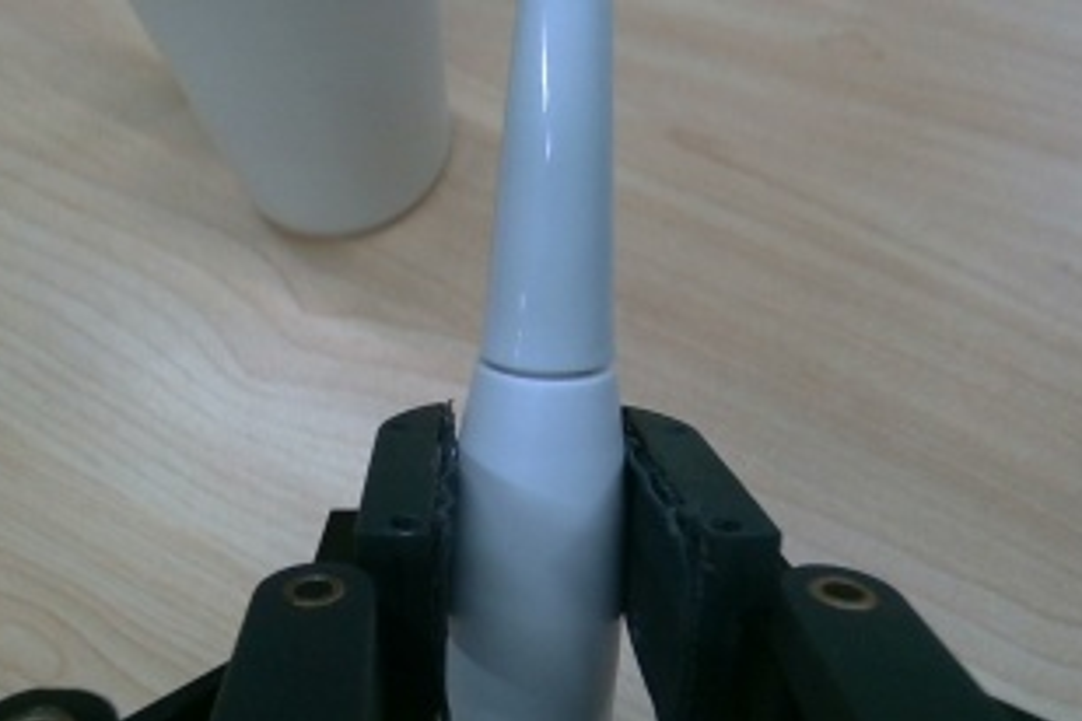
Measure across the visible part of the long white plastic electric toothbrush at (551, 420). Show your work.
True size ≈ 1.8 cm
Edges: (468, 416), (619, 425)
Size in pixels = sqrt((619 - 468)^2 + (425 - 416)^2) = 151 px
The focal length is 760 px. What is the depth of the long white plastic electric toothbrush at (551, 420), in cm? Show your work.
Depth = focal length * true size / size in pixels = 760 * 1.8 / 151 = 9.1 cm
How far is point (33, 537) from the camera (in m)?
0.210
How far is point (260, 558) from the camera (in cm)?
20.2
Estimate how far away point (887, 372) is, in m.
0.205
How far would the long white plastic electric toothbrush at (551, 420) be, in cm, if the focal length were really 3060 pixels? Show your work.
Depth = focal length * true size / size in pixels = 3060 * 1.8 / 151 = 36.5 cm
